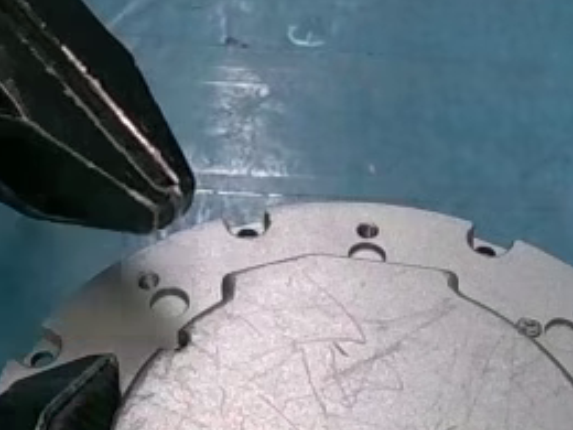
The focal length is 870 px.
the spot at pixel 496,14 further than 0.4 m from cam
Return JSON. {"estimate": false}
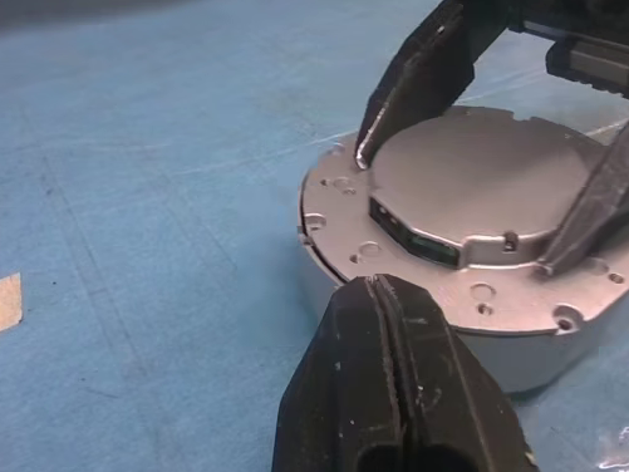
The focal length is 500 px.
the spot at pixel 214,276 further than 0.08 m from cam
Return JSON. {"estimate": true}
